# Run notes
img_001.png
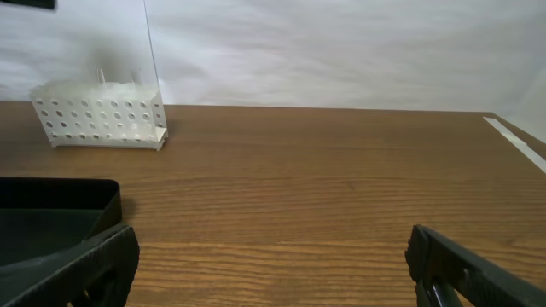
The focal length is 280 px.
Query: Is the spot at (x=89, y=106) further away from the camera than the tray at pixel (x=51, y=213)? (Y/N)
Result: Y
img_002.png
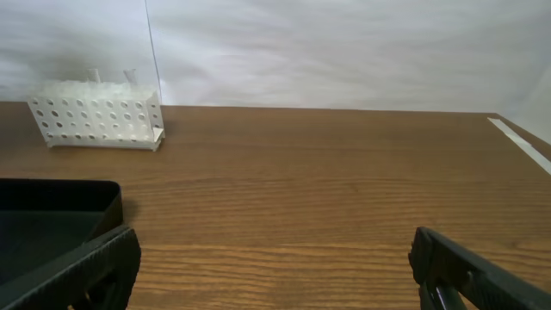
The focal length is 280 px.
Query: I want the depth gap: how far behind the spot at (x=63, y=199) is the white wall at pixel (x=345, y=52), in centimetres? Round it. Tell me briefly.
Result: 25 centimetres farther.
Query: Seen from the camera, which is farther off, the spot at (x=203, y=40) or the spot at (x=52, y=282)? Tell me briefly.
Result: The spot at (x=203, y=40) is further.
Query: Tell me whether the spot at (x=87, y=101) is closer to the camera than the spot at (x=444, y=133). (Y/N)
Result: Y
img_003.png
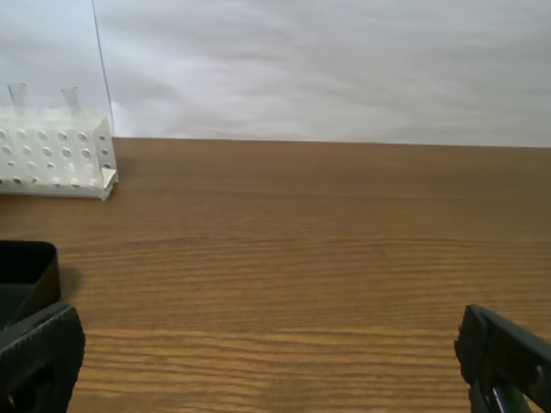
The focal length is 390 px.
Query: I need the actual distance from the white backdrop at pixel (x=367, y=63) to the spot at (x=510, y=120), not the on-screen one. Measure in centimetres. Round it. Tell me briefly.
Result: Roughly 27 centimetres.
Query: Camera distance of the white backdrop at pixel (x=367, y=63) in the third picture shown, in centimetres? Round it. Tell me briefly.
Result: Roughly 58 centimetres.
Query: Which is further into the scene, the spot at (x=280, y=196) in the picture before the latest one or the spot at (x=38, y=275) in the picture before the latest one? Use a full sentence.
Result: I'd go with the spot at (x=280, y=196) in the picture before the latest one.
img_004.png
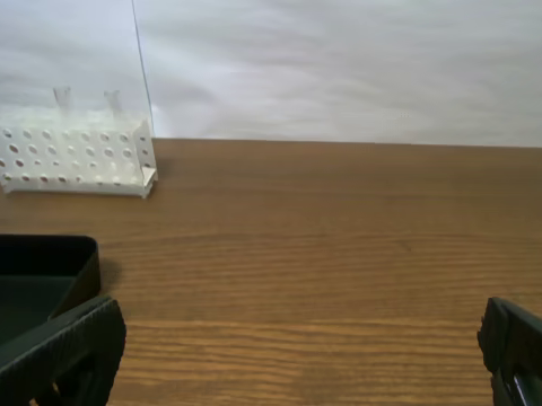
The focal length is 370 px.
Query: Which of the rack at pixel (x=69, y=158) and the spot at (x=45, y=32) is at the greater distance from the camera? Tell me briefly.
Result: It's the spot at (x=45, y=32).
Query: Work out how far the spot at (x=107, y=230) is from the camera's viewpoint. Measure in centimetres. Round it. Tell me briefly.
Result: Somewhere near 42 centimetres.
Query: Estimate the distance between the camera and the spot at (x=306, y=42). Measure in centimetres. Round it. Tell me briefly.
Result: The camera is 55 centimetres from the spot at (x=306, y=42).
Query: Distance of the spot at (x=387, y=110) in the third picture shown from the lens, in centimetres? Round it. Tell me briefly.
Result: It's 62 centimetres away.
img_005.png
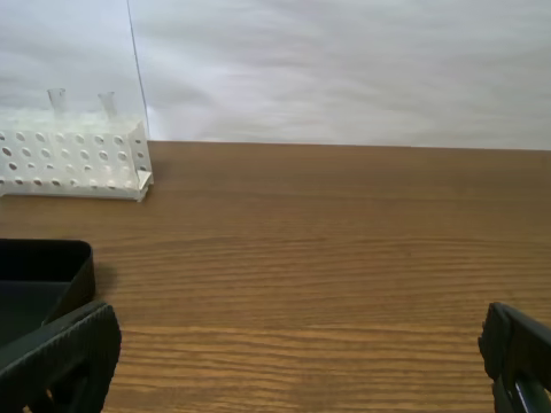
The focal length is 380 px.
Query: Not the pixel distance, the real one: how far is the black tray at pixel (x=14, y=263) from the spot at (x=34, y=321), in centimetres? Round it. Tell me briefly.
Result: Around 6 centimetres.
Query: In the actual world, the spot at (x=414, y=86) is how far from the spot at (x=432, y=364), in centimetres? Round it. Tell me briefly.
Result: Roughly 45 centimetres in a straight line.
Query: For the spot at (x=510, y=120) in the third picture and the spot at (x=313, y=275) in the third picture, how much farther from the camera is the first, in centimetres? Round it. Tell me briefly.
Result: I'd say 28 centimetres.
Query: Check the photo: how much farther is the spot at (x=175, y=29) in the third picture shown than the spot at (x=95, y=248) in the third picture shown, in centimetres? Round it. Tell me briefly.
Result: Around 15 centimetres deeper.
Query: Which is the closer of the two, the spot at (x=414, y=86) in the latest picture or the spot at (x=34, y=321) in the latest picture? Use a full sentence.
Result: Pretty sure it's the spot at (x=34, y=321) in the latest picture.
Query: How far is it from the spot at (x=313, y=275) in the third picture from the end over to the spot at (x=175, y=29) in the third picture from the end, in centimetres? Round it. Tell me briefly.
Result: Best guess: 40 centimetres.
